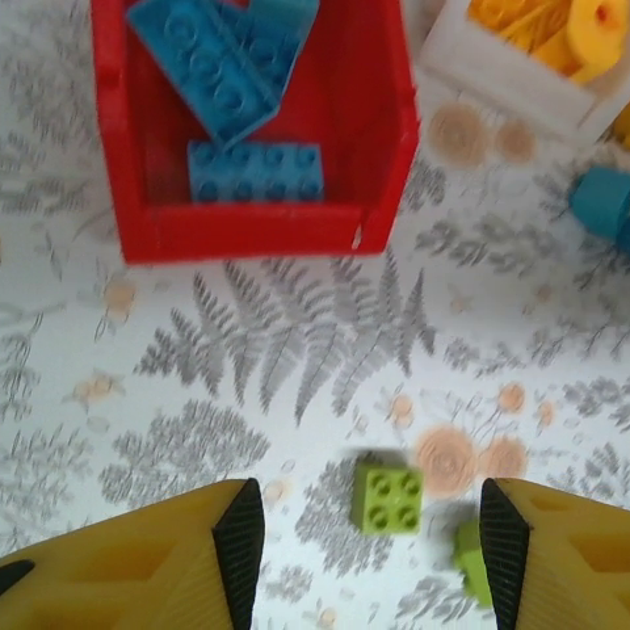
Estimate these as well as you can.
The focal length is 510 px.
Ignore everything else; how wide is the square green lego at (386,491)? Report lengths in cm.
3.4 cm wide.
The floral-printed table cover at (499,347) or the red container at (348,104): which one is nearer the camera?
The red container is nearer.
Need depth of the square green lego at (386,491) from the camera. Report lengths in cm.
That's 25.6 cm.
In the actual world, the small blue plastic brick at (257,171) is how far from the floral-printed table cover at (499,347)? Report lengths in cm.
That's roughly 17.2 cm.
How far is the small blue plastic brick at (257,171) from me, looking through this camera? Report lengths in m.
That's 0.243 m.
